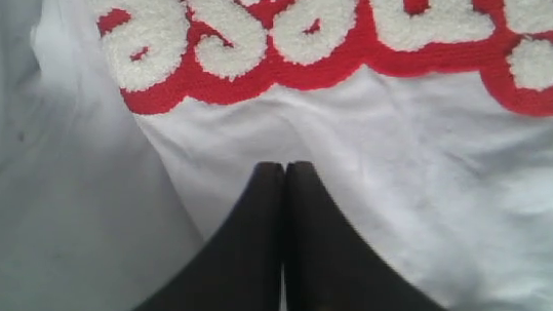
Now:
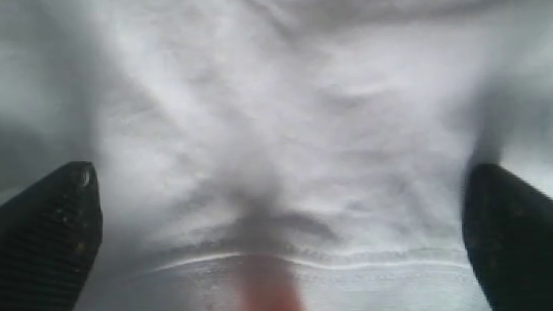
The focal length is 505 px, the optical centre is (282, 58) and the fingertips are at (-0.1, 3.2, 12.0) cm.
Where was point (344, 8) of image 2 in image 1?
[512, 158]
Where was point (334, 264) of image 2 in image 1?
out of view
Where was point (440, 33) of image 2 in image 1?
out of view
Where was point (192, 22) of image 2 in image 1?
[411, 169]
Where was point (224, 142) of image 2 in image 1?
[437, 249]
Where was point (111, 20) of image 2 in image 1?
[360, 168]
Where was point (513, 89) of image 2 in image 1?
out of view
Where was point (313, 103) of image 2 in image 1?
[500, 220]
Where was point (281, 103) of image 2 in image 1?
[477, 221]
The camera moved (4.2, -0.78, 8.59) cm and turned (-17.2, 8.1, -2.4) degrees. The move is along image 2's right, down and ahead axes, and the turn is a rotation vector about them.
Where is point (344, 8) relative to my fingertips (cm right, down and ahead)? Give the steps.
Match in image 1: (512, 158)
Lens distortion: small
Without the rotation = (512, 158) rotated by (17.2, -8.1, 2.4) degrees = (426, 11)
Parallax in x = 426 - 344 = 82 px
Pixels from centre = 426 - 282 = 144 px
Depth = (focal length * move right - pixels from centre * move ahead) / parallax = (505 * 4.2 - 144 * 8.59) / 82 = (2121 - 1236.96) / 82 = 884.04 / 82 = 10.8 cm
Right of the camera = (x - centre x) * depth / focal length = (344 - 282) * 10.8 / 505 = 1.3 cm
Down from the camera = (y - centre y) * depth / focal length = (8 - 58) * 10.8 / 505 = -1.1 cm
From the fingertips = (right, down, depth) - fingertips = (1.3, -1.1, 10.8) - (-0.1, 3.2, 12.0) = (1.4, -4.3, -1.2) cm
Is that point where the fingertips would close? no
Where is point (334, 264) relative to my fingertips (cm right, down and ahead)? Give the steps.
Match in image 1: out of view, so can't triangulate
Depth: about 13.0 cm
Right of the camera = (x - centre x) * depth / focal length = (334 - 282) * 13.0 / 505 = 1.3 cm
Down from the camera = (y - centre y) * depth / focal length = (264 - 58) * 13.0 / 505 = 5.3 cm
From the fingertips = (right, down, depth) - fingertips = (1.3, 5.3, 13.0) - (-0.1, 3.2, 12.0) = (1.4, 2.1, 1.0) cm
Is that point where the fingertips would close? no
